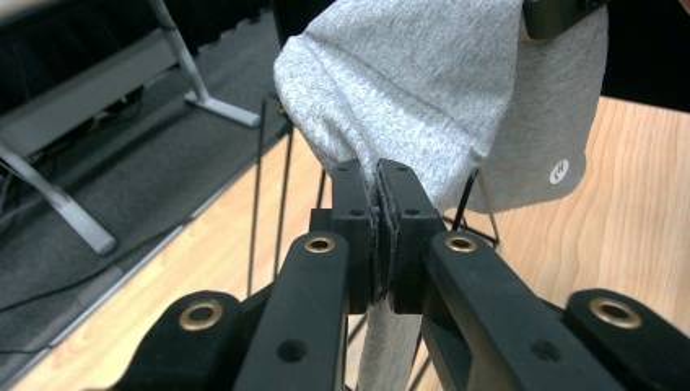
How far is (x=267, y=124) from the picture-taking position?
5.345ft

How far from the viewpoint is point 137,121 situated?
5.806 ft

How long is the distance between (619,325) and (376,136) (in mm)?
103

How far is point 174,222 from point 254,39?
1422mm

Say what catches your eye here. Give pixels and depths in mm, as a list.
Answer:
- grey fabric (407,90): 161 mm

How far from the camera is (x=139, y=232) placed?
1.290m

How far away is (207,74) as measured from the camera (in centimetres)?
199.1

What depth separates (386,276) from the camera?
92mm

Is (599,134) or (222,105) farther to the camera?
(222,105)

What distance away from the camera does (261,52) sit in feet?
6.851

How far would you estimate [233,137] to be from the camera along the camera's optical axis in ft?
5.228

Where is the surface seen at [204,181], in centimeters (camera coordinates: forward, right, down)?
(142.6, -57.0, -5.7)

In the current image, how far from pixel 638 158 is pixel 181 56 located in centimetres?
169.2

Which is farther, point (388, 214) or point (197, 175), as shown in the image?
point (197, 175)

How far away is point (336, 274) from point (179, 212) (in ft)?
4.625

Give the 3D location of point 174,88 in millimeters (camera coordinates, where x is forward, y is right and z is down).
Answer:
(1935, -937, -589)

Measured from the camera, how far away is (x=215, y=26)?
2105 millimetres

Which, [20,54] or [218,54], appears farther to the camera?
[218,54]
